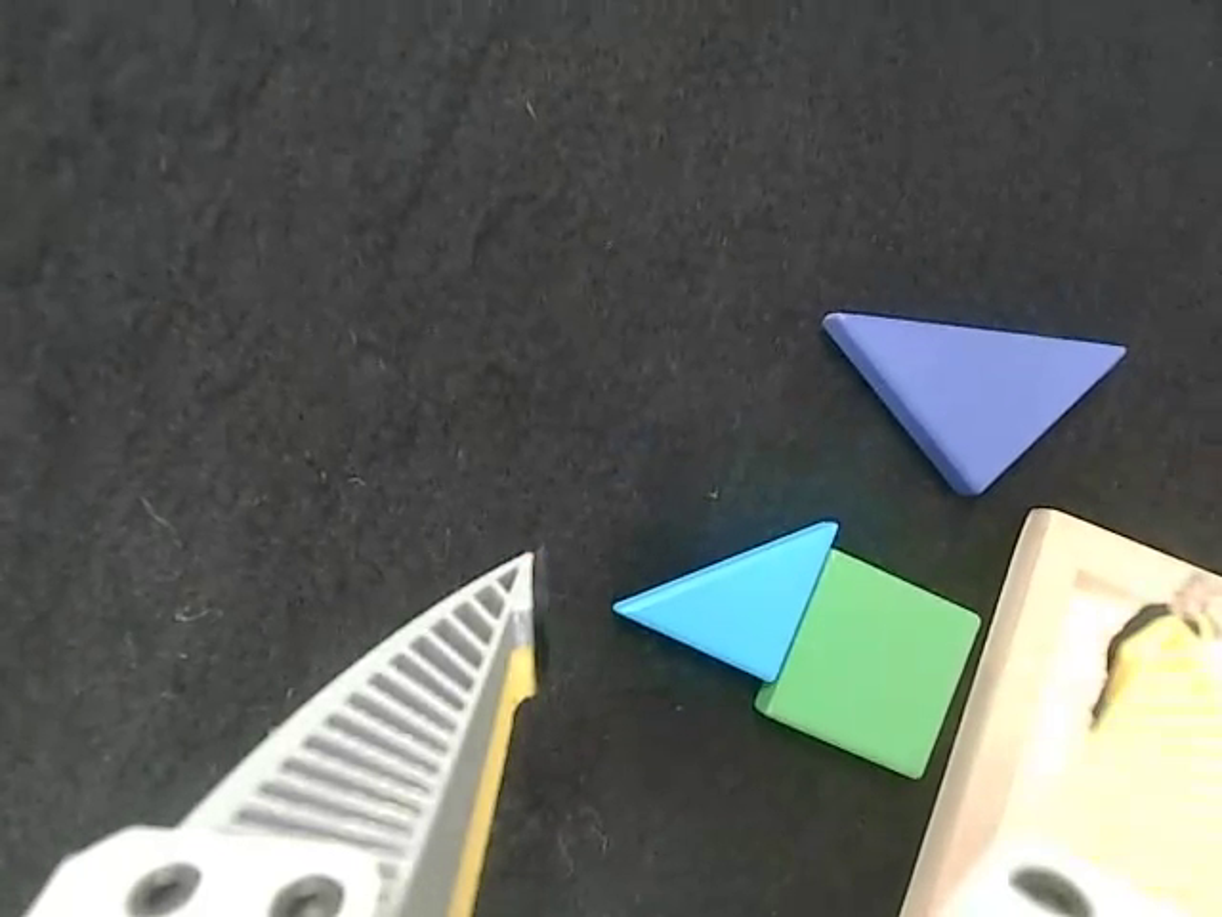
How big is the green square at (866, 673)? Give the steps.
Real size ≈ 3.4 cm
Endpoints: (835, 744), (907, 584)
Size in pixels = √((907 - 835)² + (744 - 584)²) = 175 px
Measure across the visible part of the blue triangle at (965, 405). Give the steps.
Real size ≈ 3.3 cm
Endpoints: (955, 490), (974, 329)
Size in pixels = √((974 - 955)² + (490 - 329)²) = 162 px
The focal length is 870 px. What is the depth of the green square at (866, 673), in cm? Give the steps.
Depth = focal length · real size / size in pixels = 870 · 3.4 / 175 = 16.9 cm
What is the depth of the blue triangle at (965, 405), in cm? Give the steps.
Depth = focal length · real size / size in pixels = 870 · 3.3 / 162 = 17.7 cm
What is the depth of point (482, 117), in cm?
17.0
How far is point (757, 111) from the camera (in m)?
0.18
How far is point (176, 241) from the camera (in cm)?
16.1
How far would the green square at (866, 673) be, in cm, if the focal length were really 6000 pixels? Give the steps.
Depth = focal length · real size / size in pixels = 6000 · 3.4 / 175 = 116.6 cm
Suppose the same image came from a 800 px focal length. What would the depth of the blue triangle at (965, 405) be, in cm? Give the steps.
Depth = focal length · real size / size in pixels = 800 · 3.3 / 162 = 16.3 cm
